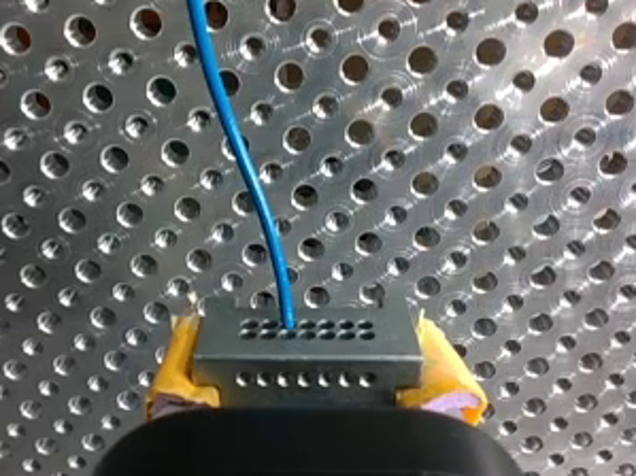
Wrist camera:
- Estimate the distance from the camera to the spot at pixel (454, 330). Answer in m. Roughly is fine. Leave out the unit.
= 0.24
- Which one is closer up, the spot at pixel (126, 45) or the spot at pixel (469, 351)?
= spot at pixel (126, 45)
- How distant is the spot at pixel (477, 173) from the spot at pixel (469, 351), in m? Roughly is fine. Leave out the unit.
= 0.07
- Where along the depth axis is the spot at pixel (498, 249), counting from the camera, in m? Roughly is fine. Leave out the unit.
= 0.23
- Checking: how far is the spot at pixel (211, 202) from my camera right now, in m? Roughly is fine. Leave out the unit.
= 0.22
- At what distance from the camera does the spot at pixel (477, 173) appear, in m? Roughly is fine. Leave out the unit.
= 0.22
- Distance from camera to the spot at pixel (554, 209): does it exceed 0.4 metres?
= No
